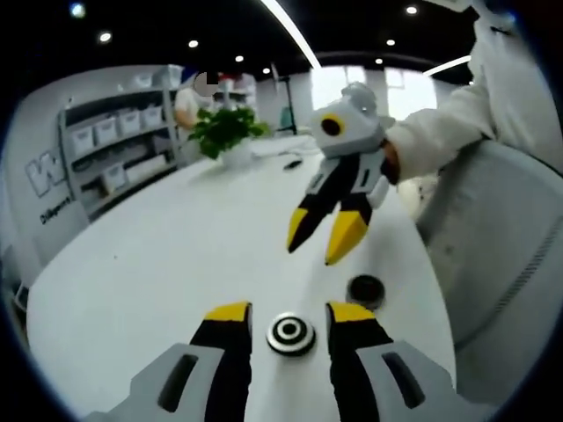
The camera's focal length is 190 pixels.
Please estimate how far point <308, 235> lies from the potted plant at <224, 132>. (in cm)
67.0 centimetres
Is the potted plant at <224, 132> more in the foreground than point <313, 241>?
No
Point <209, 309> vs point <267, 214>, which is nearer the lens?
Point <209, 309>
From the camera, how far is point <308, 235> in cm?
19.3 centimetres
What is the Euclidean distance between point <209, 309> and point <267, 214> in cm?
22.7 centimetres
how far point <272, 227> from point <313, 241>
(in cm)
8.5 centimetres
